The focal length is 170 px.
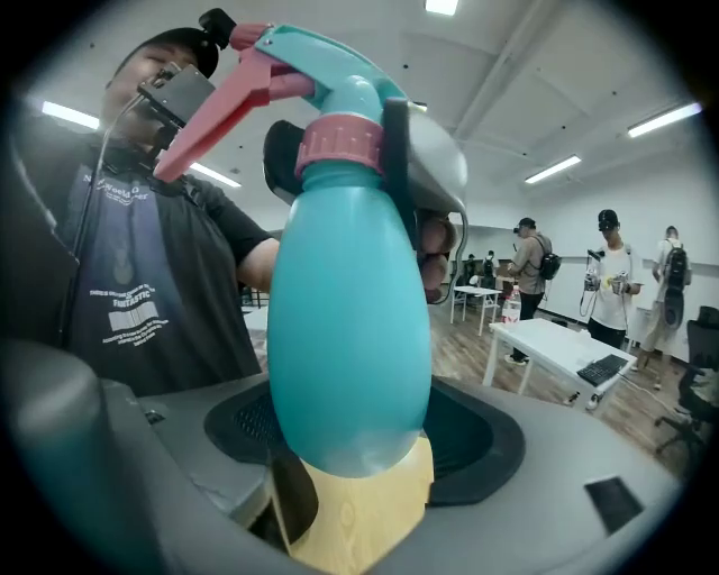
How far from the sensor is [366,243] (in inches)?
3.03

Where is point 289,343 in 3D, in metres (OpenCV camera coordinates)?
(-0.033, 0.027, 0.078)

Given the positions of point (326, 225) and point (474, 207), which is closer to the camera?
point (326, 225)

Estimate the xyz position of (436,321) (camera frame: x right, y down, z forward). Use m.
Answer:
(1.840, 0.795, 3.656)

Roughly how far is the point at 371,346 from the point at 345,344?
12 mm

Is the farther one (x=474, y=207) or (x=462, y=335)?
(x=474, y=207)

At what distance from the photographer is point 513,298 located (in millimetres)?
960

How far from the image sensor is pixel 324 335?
0.077 metres

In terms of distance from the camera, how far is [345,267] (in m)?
0.077

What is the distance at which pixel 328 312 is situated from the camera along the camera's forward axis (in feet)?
0.251

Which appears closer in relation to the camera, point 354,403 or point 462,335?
point 354,403

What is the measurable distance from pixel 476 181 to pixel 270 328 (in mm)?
5472

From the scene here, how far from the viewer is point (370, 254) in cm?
7.7

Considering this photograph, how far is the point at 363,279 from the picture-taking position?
0.252ft

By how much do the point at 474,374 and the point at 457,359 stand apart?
0.384 metres

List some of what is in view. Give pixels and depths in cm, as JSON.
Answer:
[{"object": "spray bottle", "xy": [348, 303], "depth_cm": 7.6}]

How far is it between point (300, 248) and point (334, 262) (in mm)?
18

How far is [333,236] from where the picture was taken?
0.077 meters
